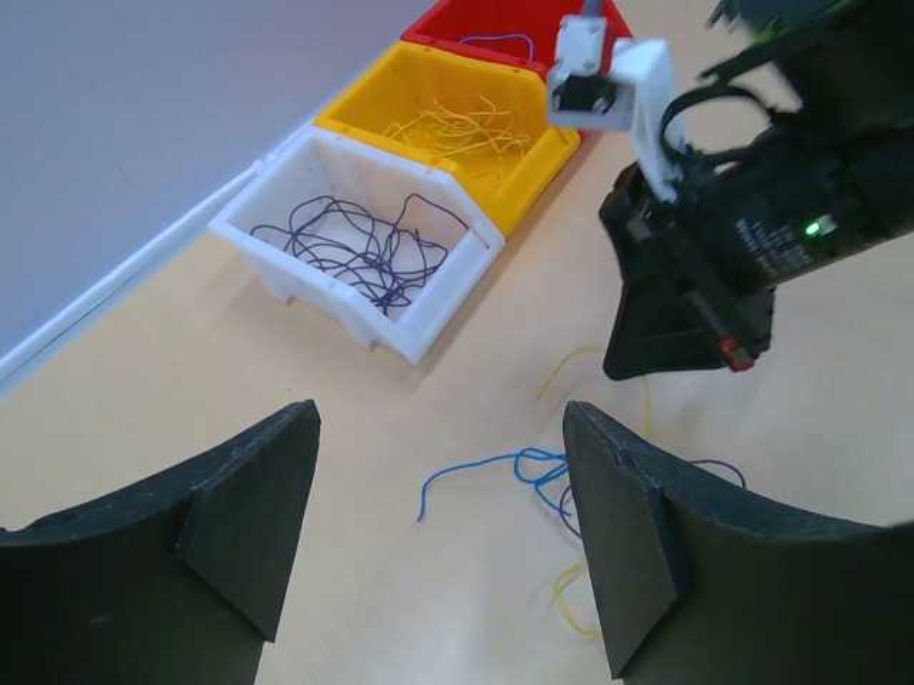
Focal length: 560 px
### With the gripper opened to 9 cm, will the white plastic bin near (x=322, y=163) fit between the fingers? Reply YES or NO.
NO

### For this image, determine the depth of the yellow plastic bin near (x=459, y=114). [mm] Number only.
507

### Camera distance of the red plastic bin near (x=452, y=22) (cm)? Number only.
51.8

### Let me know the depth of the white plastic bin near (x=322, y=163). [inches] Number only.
18.1

